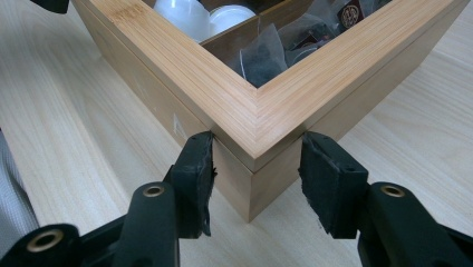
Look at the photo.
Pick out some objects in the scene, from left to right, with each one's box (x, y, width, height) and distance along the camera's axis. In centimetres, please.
white plastic cup: [210, 4, 45, 33], 18.2 cm
tea bag: [236, 24, 51, 64], 15.7 cm
tea bag: [278, 13, 57, 38], 17.6 cm
tea bag: [286, 40, 43, 28], 17.0 cm

